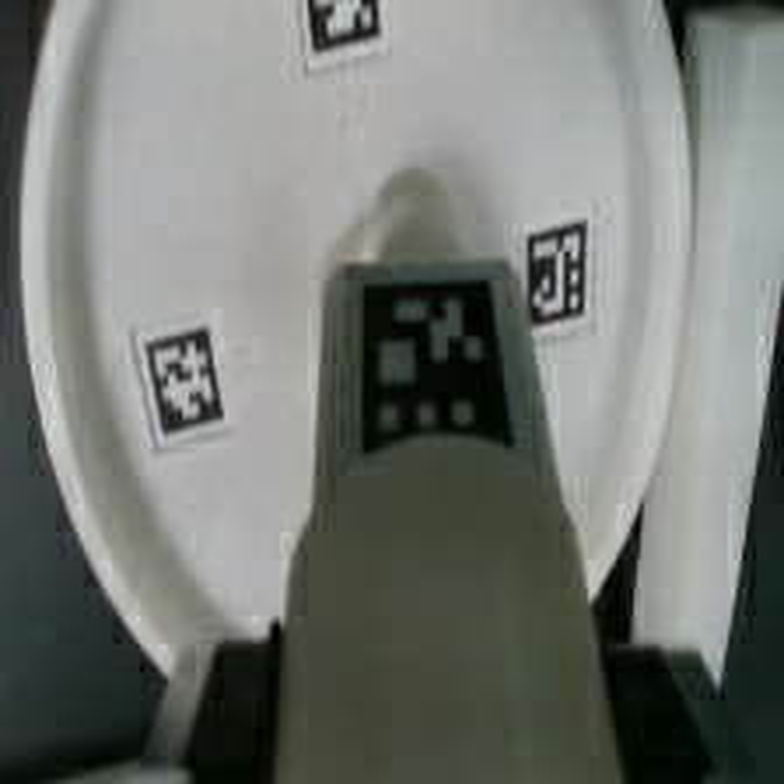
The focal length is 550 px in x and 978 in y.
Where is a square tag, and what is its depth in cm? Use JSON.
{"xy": [180, 362], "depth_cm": 17.6}
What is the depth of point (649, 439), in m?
0.196
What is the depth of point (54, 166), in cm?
15.0
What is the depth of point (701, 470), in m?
0.191
